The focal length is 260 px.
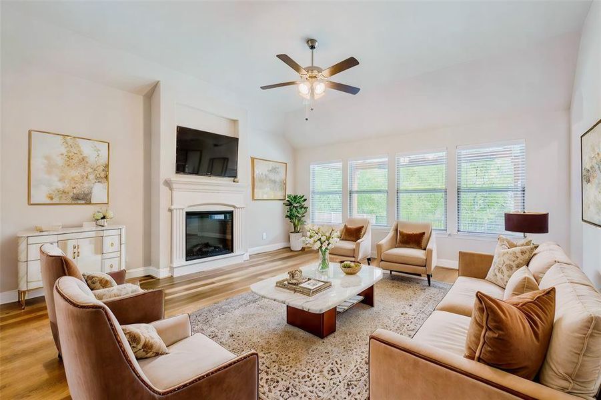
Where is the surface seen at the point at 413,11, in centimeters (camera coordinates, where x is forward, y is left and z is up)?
(288, -123, 206)

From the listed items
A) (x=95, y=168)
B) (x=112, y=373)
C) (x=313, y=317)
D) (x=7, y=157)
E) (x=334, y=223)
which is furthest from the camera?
(x=334, y=223)

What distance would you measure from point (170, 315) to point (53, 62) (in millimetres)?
3650

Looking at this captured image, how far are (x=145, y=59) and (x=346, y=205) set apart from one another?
4.78 meters

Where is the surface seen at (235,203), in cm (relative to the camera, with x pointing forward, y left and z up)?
(537, 133, -7)

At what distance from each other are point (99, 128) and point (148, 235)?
1.83m

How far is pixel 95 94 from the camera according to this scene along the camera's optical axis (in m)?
3.99

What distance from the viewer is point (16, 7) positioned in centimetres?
289

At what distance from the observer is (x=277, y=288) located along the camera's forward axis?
8.57ft

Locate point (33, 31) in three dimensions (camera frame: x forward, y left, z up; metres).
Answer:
(3.14, 3.17, 2.00)

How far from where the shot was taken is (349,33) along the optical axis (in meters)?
3.26

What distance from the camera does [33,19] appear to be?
10.0 feet

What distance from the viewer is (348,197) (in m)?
6.42

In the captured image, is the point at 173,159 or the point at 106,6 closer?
the point at 106,6

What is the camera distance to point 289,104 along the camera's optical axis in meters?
5.75

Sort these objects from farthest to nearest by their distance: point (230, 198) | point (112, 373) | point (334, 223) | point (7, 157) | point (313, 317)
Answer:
point (334, 223), point (230, 198), point (7, 157), point (313, 317), point (112, 373)

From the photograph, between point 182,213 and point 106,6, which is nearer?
point 106,6

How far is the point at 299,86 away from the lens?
10.6 ft

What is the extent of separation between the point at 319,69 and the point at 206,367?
2.94m

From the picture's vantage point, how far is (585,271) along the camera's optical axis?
3.12 m

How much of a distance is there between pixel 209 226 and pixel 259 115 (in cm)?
275

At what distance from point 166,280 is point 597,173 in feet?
17.5

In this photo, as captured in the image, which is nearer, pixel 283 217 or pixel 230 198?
pixel 230 198
